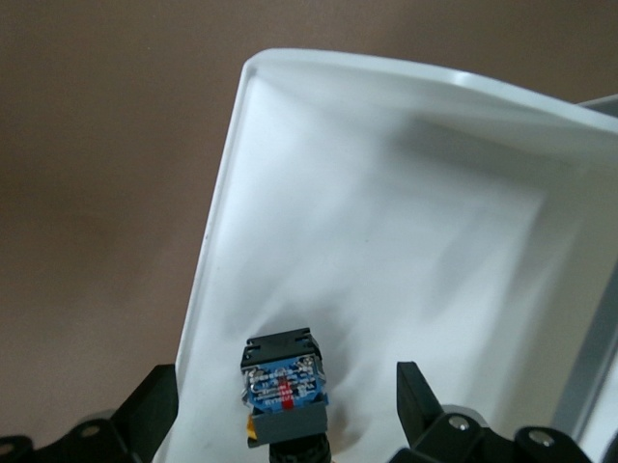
**Moving the drawer located at (387, 212) toward the button located at (285, 385): is that a move to the left or to the right in this view?**
Left

**Picture the gripper moving 2 centimeters forward the way it points: would its fingertips end up short of the button located at (285, 385)? True or false?**
False

**Please state whether the drawer located at (387, 212) is down or up from the button located at (285, 385) in the image frame.**
Up

